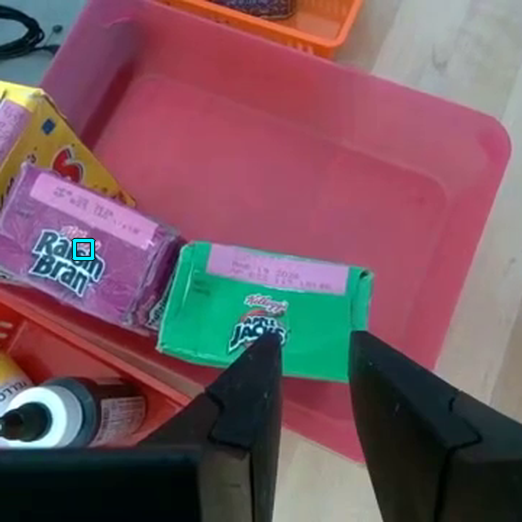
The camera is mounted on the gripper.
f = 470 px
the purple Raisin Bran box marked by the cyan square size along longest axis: 7 centimetres.
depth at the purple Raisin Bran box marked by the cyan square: 18 centimetres.
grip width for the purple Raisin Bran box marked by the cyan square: 4 centimetres.
